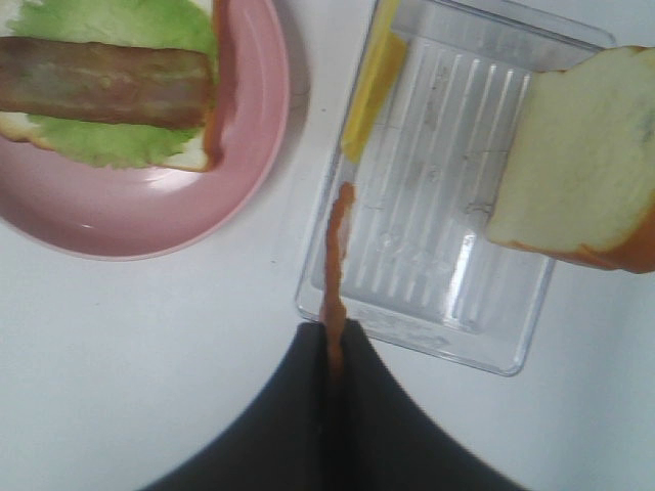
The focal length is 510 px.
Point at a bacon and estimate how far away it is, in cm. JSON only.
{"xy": [98, 82], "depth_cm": 28.6}
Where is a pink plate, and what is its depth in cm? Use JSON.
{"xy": [103, 214], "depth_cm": 31.8}
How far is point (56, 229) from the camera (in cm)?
30.8
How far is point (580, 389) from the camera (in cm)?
34.7
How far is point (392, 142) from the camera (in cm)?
32.6
